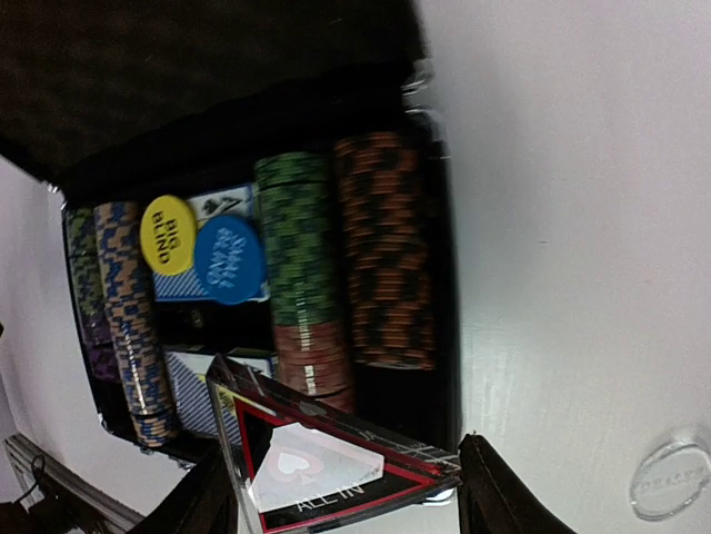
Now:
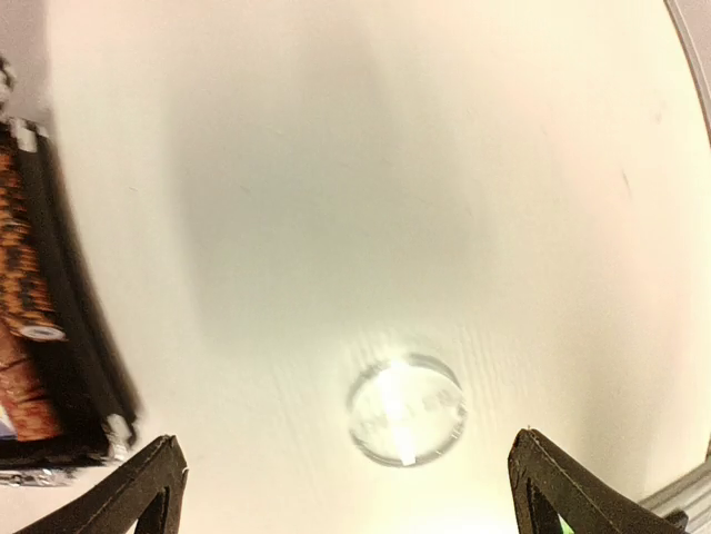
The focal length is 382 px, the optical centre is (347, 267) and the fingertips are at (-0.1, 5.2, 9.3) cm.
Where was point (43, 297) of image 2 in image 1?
[432, 336]
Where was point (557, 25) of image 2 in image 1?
out of view
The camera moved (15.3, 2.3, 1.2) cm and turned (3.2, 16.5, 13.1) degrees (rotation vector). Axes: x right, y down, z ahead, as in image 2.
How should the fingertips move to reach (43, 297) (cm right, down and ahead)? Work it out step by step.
Match in image 1: (432, 336)
Lens distortion: too large to triangulate
Depth by eye ≈ 16.1 cm
Right of the camera ≈ -16.4 cm
Down from the camera ≈ 1.6 cm
From the fingertips = (right, down, depth) - fingertips = (-16.4, 1.6, 16.1) - (-0.1, 5.2, 9.3) = (-16.3, -3.6, 6.8) cm
Would the fingertips close on that exact spot? no
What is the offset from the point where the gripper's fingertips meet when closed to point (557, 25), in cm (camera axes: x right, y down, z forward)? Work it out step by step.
Match in image 1: out of view, so can't triangulate
Depth by eye ≈ 16.8 cm
Right of the camera ≈ 12.2 cm
Down from the camera ≈ -14.1 cm
From the fingertips = (right, down, depth) - fingertips = (12.2, -14.1, 16.8) - (-0.1, 5.2, 9.3) = (12.3, -19.3, 7.5) cm
Would the fingertips close on that exact spot? no
